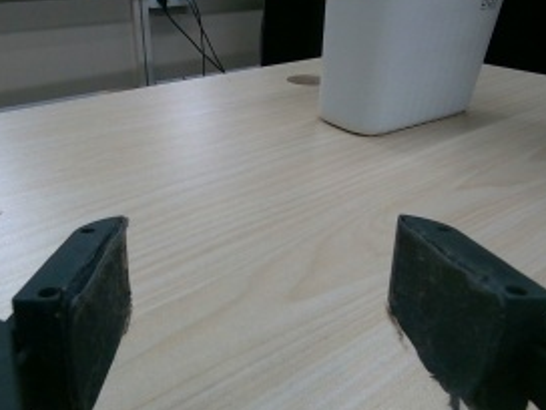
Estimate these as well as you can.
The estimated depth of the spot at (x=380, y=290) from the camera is 20.2 centimetres.
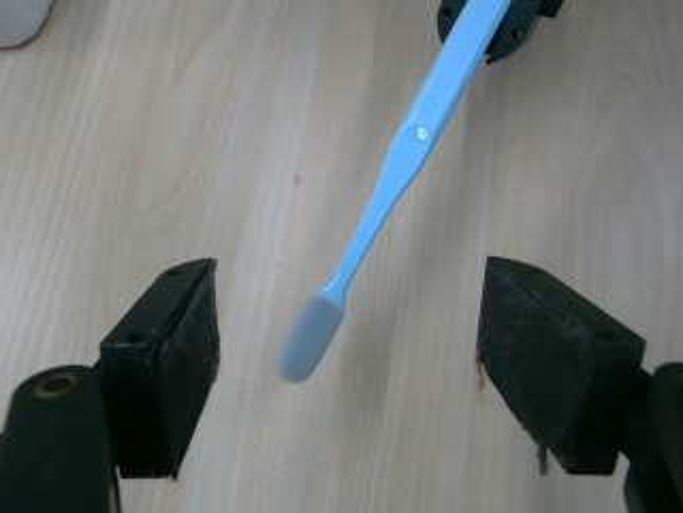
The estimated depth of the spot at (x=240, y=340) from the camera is 19.1 centimetres.
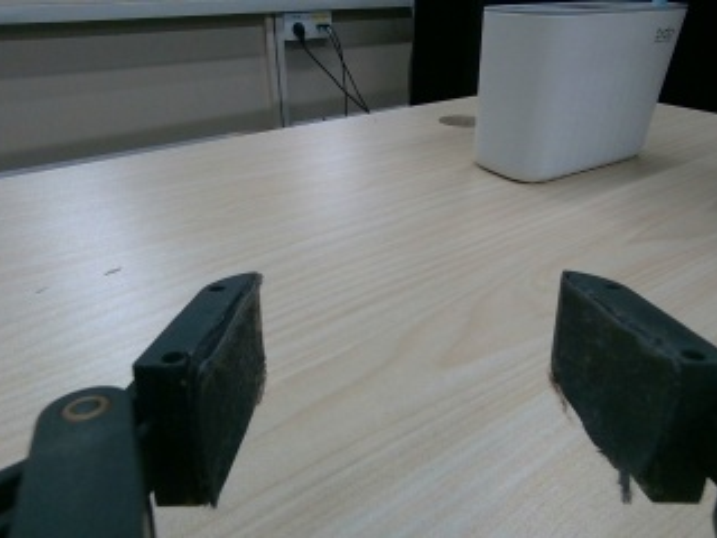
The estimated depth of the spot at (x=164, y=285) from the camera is 24.3 centimetres.
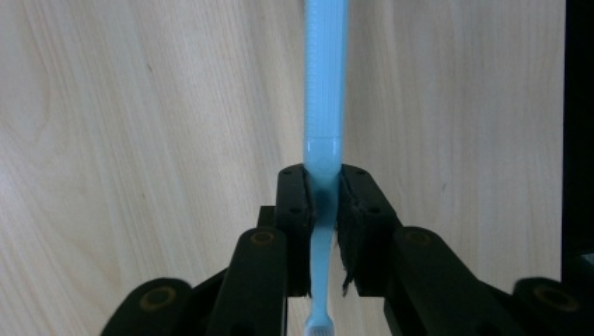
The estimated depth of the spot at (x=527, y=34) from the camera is 13.8 centimetres.
